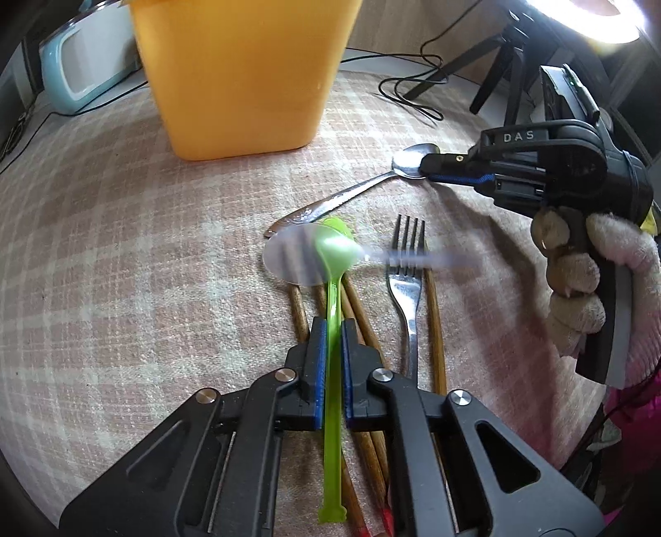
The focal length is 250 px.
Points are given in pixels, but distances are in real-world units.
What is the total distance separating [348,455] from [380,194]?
0.170 meters

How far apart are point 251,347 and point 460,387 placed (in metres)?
0.126

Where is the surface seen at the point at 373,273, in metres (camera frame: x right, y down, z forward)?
(0.025, 0.007, 0.151)

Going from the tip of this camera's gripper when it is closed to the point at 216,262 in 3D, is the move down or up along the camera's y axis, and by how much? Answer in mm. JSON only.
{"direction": "up", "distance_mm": 34}

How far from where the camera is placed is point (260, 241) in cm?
14.5

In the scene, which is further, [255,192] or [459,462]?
[255,192]

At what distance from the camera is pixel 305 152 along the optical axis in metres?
0.183

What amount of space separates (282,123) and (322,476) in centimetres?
21.3

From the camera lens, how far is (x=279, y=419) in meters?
0.065

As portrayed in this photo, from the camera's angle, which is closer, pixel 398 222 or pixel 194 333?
pixel 194 333

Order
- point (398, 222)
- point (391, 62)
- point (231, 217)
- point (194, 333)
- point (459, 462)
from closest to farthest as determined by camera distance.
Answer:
point (459, 462) → point (194, 333) → point (231, 217) → point (398, 222) → point (391, 62)

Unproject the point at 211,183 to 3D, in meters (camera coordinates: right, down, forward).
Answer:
(-0.082, -0.054, 0.154)

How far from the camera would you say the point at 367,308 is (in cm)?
14.1

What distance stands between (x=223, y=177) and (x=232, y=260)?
64 mm

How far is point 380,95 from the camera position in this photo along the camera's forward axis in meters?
0.253

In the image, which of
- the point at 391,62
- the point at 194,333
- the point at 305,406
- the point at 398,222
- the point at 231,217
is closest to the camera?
the point at 305,406

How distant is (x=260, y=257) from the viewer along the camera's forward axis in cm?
14.1

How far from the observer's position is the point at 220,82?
0.105 m

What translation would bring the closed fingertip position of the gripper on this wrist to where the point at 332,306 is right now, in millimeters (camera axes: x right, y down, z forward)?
(1, -12, -2)

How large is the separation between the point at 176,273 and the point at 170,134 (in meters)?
0.098

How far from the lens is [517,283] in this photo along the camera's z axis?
6.90 inches

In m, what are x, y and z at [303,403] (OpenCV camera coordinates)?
(-0.009, 0.044, 0.071)

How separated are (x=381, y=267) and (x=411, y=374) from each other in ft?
0.219

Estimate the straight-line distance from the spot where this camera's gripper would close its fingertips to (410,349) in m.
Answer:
0.047

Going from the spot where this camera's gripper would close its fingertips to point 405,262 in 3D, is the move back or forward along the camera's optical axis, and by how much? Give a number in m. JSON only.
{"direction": "forward", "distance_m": 0.027}

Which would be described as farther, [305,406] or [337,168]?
[337,168]

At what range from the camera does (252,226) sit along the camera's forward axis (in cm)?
14.8
